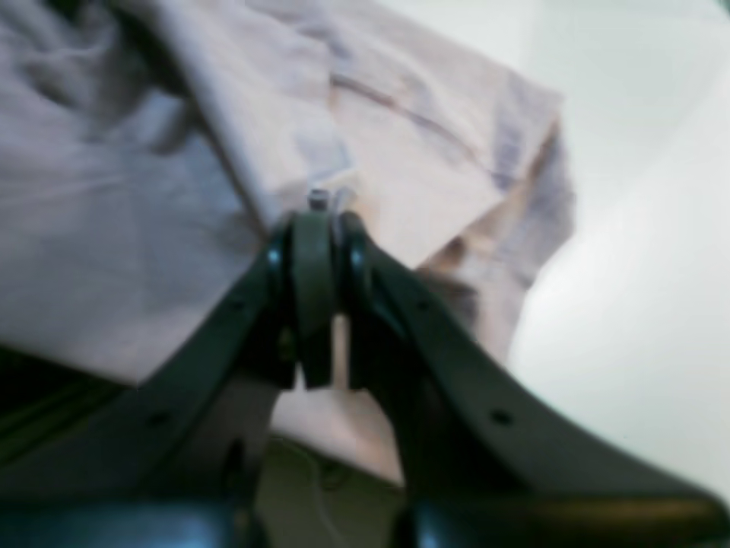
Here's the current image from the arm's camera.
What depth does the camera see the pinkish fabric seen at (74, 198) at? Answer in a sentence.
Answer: It's roughly 177 mm from the lens.
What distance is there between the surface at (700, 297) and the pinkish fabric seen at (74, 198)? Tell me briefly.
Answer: Looks like 370 mm.
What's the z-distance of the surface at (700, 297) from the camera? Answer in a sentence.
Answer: That's 288 mm.
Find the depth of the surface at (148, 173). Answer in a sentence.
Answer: It's 185 mm away.
